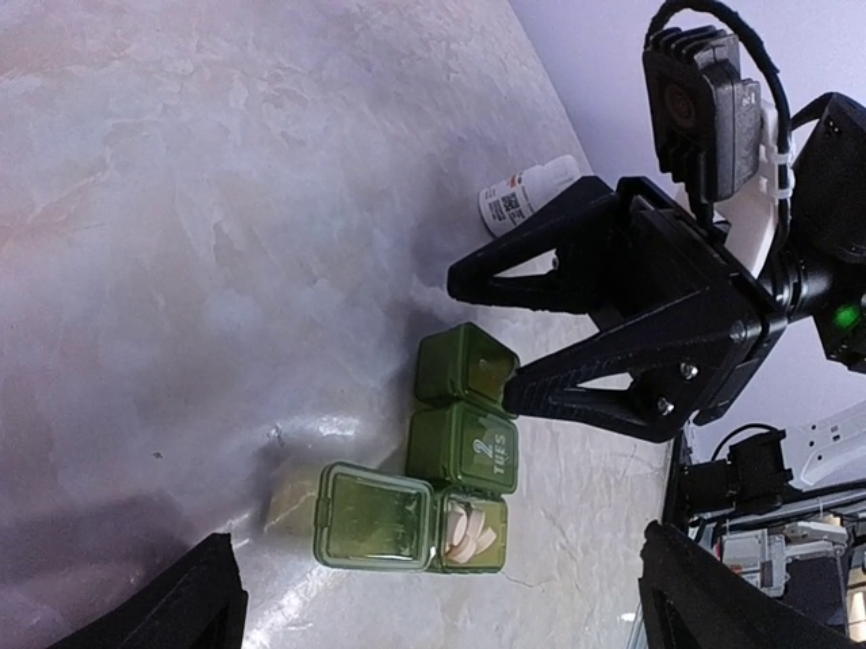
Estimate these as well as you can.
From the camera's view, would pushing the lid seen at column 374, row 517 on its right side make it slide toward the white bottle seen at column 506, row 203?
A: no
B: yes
A
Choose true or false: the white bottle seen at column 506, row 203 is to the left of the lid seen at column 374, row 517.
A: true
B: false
B
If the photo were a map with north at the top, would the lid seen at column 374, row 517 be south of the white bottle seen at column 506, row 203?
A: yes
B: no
A
